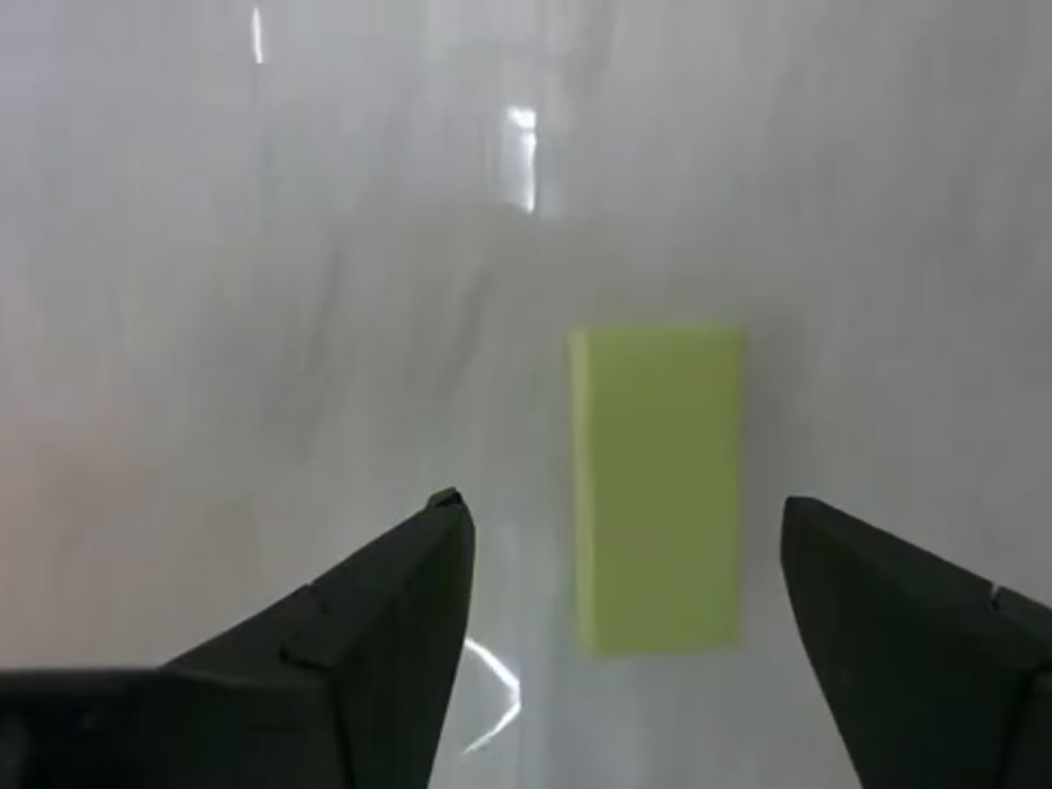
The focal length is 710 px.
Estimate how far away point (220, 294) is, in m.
0.13
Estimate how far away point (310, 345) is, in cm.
13.0
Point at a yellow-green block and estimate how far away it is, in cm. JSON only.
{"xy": [660, 487], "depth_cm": 13.3}
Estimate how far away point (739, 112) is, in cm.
13.5
